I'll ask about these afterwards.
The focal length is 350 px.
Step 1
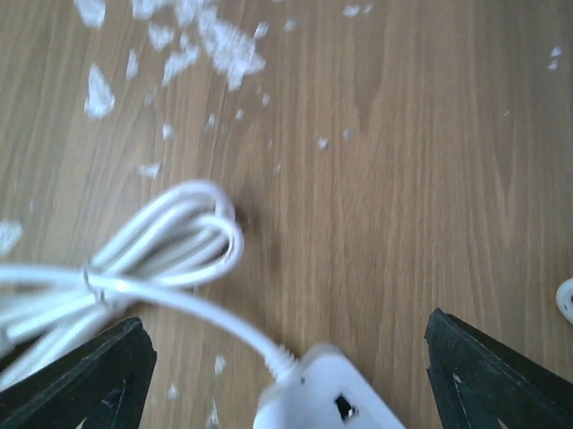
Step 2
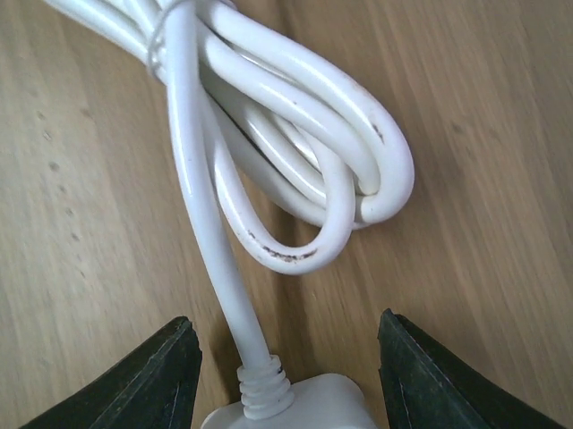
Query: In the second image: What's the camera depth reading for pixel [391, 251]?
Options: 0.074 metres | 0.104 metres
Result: 0.104 metres
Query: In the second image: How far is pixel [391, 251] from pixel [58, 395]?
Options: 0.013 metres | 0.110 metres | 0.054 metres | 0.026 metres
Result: 0.110 metres
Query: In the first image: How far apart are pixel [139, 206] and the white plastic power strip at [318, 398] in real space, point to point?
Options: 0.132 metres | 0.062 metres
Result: 0.132 metres
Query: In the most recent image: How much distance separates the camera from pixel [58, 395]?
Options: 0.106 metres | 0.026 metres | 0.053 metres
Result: 0.106 metres
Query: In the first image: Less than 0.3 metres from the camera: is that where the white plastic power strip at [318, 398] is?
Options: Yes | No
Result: Yes
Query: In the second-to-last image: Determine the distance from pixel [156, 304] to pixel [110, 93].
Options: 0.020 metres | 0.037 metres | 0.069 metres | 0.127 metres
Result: 0.127 metres
